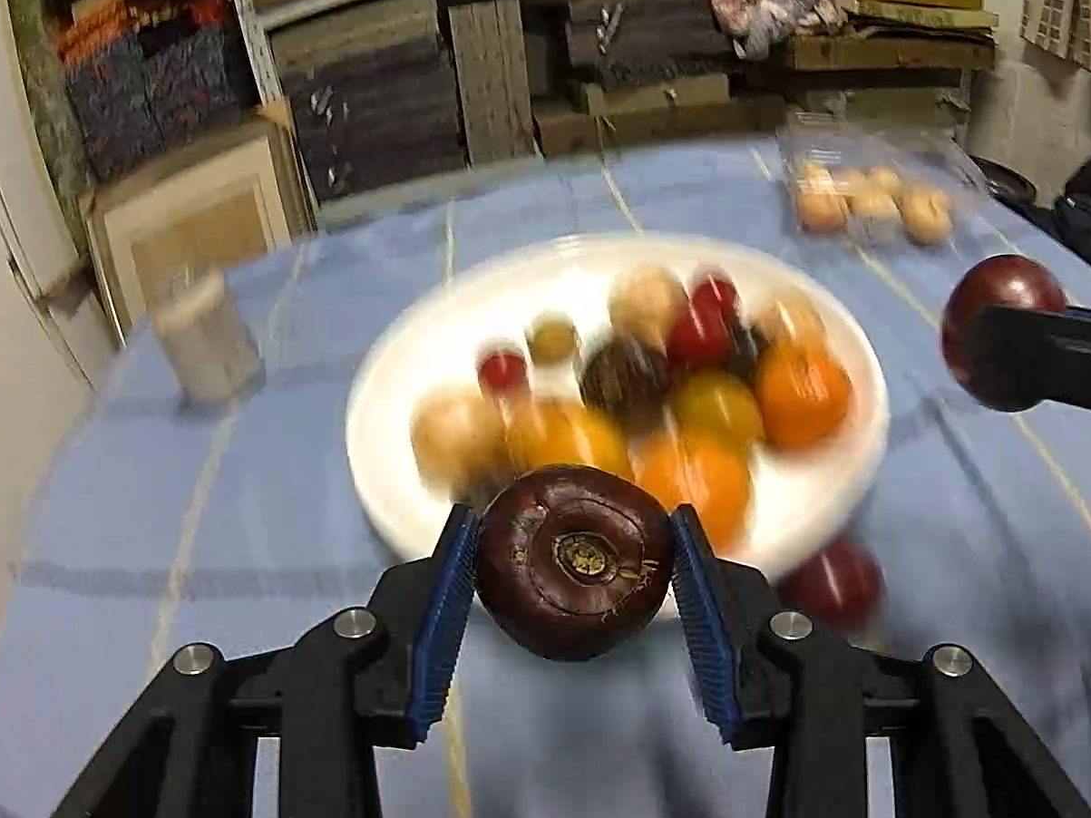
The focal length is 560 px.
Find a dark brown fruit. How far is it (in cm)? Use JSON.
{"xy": [574, 547], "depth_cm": 10.7}
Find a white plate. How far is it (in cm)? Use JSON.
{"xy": [806, 494], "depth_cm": 21.5}
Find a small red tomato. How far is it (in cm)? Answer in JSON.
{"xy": [836, 589], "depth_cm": 15.9}
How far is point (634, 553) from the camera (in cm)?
10.7
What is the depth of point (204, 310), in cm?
30.2
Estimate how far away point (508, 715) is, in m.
0.174
